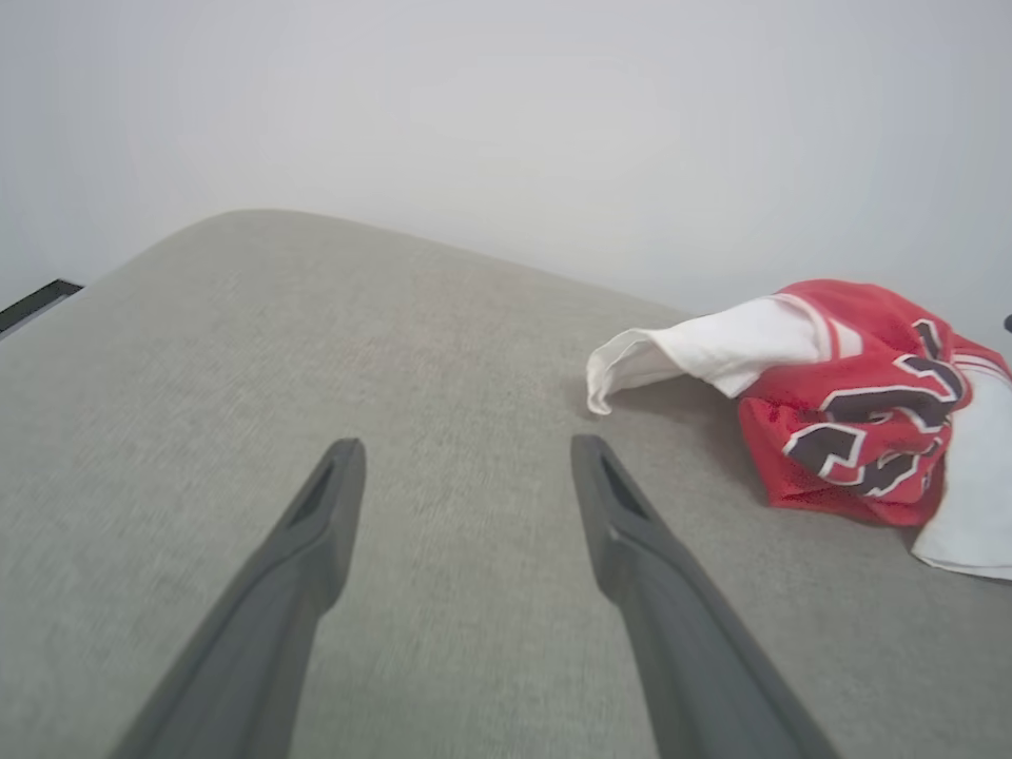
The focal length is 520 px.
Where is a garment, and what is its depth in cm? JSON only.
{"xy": [882, 402], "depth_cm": 23.3}
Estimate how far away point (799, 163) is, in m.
0.515
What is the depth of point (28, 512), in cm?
20.1
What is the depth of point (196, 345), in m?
0.282
